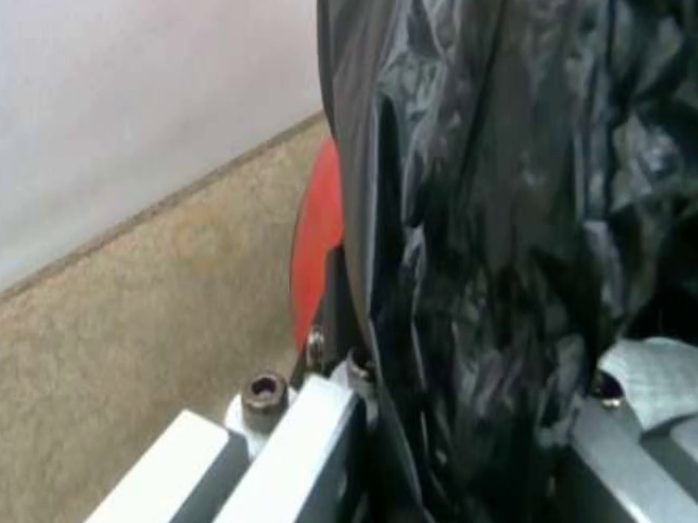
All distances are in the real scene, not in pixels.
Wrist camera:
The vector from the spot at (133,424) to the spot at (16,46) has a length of 20.6 cm.
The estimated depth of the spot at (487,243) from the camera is 7.1 cm.
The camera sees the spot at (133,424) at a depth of 37.5 cm.
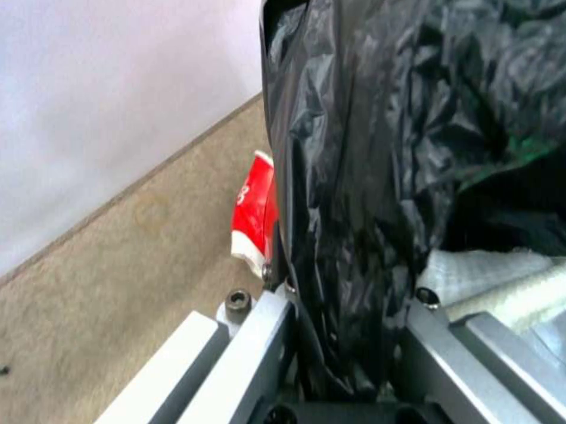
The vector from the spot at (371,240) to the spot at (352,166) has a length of 1.5 cm.
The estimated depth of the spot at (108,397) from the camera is 31.9 cm.
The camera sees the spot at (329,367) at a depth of 8.0 cm.
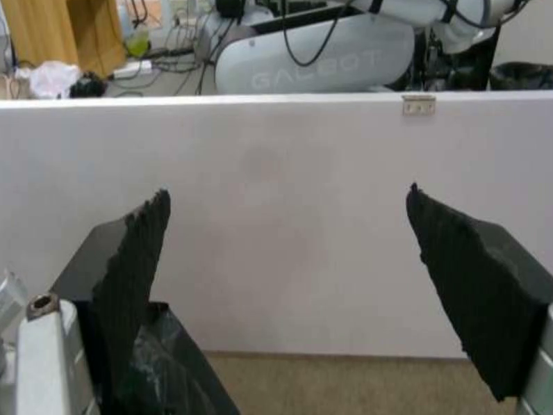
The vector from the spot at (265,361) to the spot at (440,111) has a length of 47.9 cm.
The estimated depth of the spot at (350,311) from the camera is 64.9 cm.
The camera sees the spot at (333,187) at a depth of 55.2 cm.
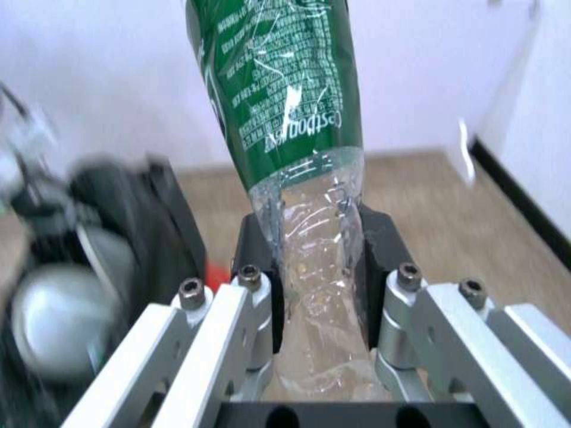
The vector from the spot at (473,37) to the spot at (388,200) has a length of 44.7 cm.
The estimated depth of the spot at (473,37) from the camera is 85.2 cm.
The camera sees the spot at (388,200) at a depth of 105.3 cm.
